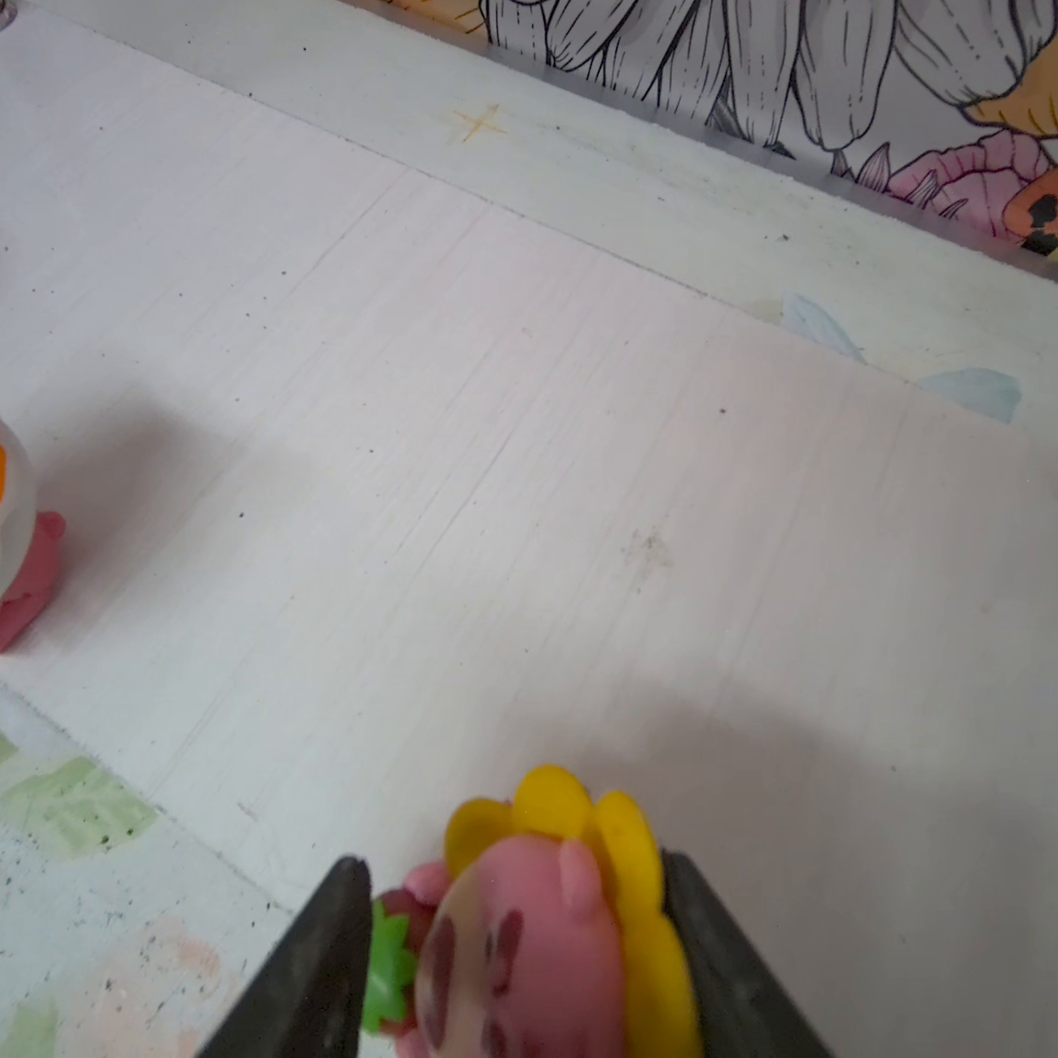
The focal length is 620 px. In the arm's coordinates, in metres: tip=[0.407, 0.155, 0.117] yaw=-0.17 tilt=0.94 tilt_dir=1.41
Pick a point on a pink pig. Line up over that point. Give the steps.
Pink pig: at (522, 952)
Where the gripper would land: (500, 891)
Error right in the image ~ 0.003 m
Error up in the image ~ -0.006 m
Image right, in the arm's axes = (cos(yaw), sin(yaw)) = (cos(-0.17), sin(-0.17)) = (0.986, -0.169)
Image up, in the arm's axes = (-sin(yaw), cos(yaw)) = (0.169, 0.986)
Move = error right * image right + error up * image up = 0.003 * (0.986, -0.169) + (-0.006) * (0.169, 0.986) = (0.002, -0.006) m
New position = tip + move = (0.407, 0.155) + (0.002, -0.006) = (0.409, 0.149) m
Distance to move = sqrt(0.002**2 + (-0.006)**2) = 0.006 m
Lined up before the move (within 0.02 m)? 0.006 < 0.02, so yes
